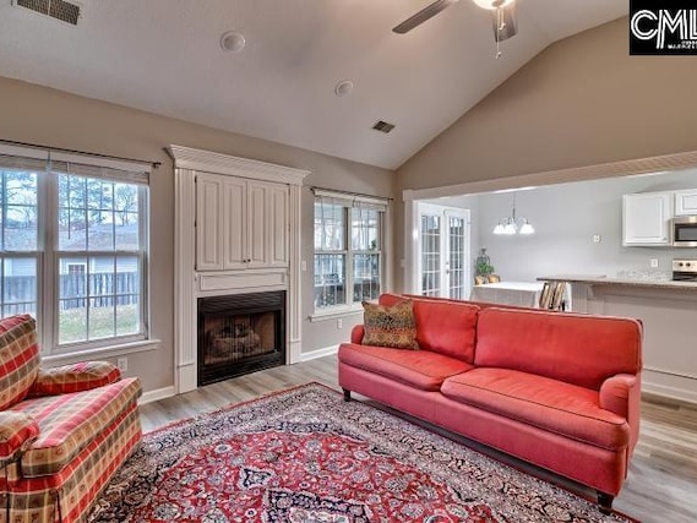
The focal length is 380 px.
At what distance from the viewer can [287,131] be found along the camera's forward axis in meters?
4.27

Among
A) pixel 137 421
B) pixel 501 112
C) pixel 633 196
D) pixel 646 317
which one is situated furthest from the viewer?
pixel 633 196

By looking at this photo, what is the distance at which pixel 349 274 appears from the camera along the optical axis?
5.30 m

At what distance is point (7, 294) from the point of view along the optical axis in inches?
111

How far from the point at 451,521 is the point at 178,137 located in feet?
12.1

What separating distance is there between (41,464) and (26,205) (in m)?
2.18

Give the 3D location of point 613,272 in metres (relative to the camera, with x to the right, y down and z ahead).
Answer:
(4.31, 0.18, 6.28)

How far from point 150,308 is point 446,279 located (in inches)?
196

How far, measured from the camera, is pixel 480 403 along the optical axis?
7.91 feet

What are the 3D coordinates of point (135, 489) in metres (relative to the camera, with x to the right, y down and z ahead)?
(-1.19, 1.28, 2.11)

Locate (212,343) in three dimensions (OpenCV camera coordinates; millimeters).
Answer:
(-1421, 857, 3943)

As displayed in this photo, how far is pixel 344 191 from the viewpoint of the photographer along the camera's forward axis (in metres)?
5.08

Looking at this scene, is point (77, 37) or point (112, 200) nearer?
point (77, 37)

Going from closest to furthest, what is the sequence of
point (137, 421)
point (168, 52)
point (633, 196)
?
point (137, 421), point (168, 52), point (633, 196)

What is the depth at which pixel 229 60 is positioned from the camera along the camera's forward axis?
315cm

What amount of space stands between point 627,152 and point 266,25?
347cm

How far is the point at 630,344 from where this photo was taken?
2.40 m

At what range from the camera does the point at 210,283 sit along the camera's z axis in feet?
12.5

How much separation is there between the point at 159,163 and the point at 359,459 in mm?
3014

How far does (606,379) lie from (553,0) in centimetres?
328

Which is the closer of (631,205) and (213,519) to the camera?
(213,519)

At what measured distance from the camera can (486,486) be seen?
217cm

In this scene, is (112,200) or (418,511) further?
(112,200)
